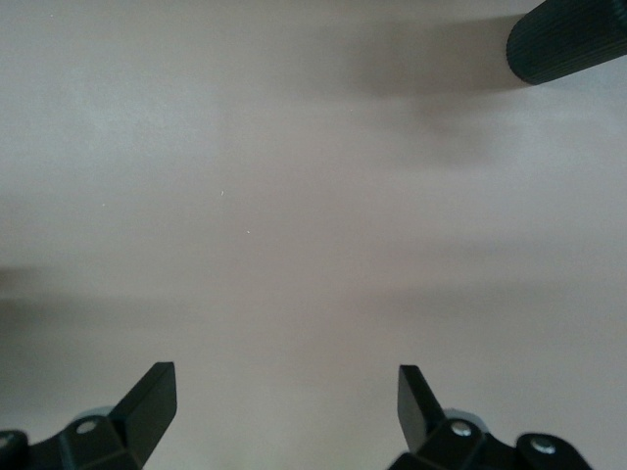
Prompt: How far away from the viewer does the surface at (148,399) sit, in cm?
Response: The camera sees the surface at (148,399) at a depth of 12.4 cm.

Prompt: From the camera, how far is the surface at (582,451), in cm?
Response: Relative to the camera, the surface at (582,451) sits at a depth of 63.7 cm.

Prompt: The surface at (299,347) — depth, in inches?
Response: From where the picture was taken, the surface at (299,347) is about 23.3 in away.

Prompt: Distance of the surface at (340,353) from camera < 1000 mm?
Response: Yes.

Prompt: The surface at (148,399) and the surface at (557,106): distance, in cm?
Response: The actual distance between the surface at (148,399) and the surface at (557,106) is close to 61.7 cm.

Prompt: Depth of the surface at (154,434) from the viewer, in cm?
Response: From where the picture was taken, the surface at (154,434) is about 12.8 cm away.

